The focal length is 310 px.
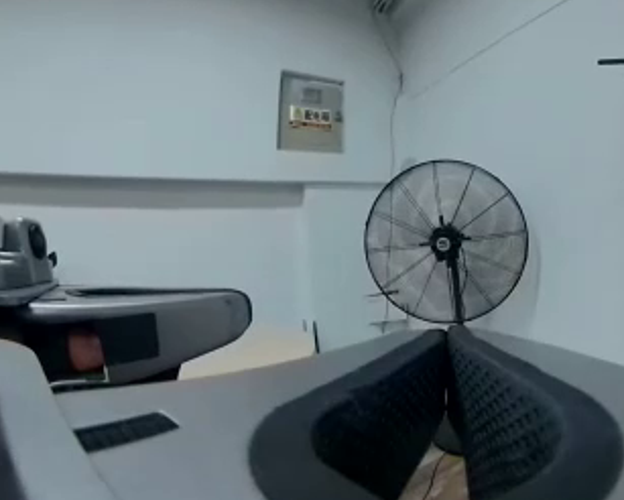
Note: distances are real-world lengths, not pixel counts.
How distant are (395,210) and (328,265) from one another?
0.91 meters

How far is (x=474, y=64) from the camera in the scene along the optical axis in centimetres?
151.9

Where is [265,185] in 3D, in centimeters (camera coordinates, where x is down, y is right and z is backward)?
(-43.7, -34.0, -226.7)

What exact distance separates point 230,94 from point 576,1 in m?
2.20

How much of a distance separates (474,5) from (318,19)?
130.6 cm

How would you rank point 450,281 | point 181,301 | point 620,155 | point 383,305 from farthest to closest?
point 383,305 > point 450,281 > point 620,155 > point 181,301

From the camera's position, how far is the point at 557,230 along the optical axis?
3.810 ft

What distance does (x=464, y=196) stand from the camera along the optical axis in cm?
139.1

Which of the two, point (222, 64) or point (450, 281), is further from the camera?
point (222, 64)

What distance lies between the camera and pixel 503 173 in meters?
1.44

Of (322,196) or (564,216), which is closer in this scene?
(564,216)

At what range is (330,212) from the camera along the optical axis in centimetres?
231.6

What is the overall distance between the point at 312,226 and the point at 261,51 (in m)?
1.33

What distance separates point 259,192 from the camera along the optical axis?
2.26 m

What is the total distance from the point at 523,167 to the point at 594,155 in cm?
41.2

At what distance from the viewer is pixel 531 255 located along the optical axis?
1331 mm

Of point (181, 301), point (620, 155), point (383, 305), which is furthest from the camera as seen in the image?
point (383, 305)

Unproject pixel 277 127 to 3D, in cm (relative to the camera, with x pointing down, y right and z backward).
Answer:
(-83.2, -27.7, -214.1)

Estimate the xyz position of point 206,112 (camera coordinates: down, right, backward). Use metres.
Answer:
(-0.847, -0.741, -2.010)

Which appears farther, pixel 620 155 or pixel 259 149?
pixel 259 149

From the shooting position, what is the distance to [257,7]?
6.660 ft

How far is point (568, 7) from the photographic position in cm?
83.4

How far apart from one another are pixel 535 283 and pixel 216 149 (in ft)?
6.79
